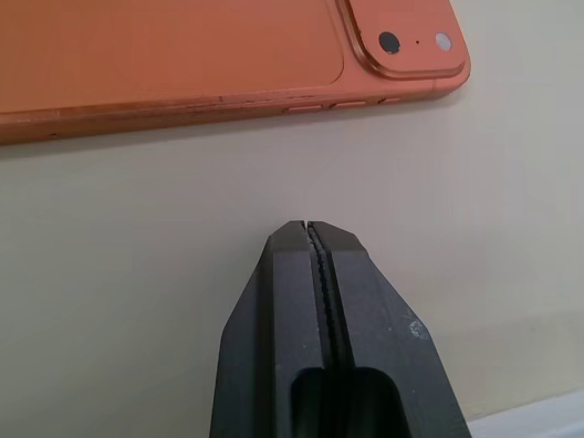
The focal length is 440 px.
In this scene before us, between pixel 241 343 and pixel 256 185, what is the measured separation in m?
0.050

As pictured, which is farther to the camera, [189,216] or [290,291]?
[189,216]

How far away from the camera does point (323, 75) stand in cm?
10.9

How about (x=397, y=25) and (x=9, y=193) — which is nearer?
(x=9, y=193)

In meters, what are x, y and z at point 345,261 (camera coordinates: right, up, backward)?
(0.009, -0.007, -0.075)

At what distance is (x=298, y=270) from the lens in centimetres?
7.2

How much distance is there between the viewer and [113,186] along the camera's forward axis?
3.68 inches

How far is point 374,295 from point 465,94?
10.1cm

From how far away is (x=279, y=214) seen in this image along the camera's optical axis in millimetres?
107

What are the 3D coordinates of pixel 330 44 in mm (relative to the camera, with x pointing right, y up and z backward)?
(10, 45, -113)

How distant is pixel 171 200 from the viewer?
0.098m

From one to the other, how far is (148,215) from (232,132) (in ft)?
0.096

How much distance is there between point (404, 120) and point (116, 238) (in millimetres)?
88

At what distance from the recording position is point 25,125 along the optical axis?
81 mm

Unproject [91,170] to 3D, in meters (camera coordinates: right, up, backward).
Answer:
(-0.044, 0.010, -0.092)

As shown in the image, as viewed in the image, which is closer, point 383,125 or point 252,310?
point 252,310

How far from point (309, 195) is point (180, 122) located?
0.036m

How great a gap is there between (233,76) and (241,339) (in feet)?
0.201

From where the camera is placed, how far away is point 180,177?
0.100 metres

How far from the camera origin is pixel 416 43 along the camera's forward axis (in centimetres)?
12.2

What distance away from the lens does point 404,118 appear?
13.2 centimetres
